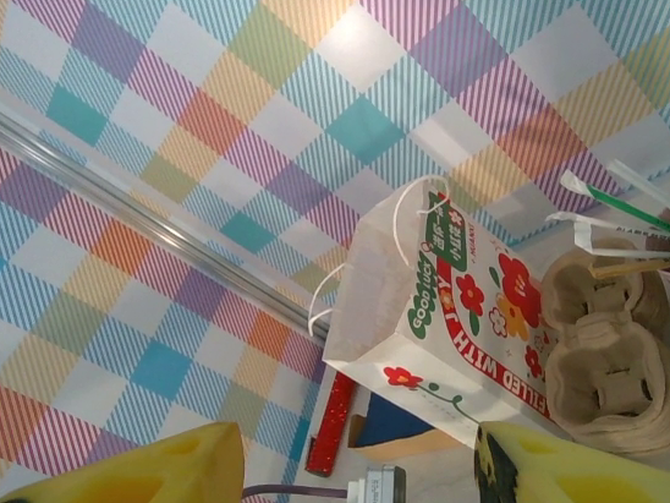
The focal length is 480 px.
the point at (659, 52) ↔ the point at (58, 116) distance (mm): 903
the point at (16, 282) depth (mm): 793
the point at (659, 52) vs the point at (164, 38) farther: point at (164, 38)
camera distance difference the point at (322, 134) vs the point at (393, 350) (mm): 308
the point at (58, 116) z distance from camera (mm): 847
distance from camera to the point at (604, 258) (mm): 502
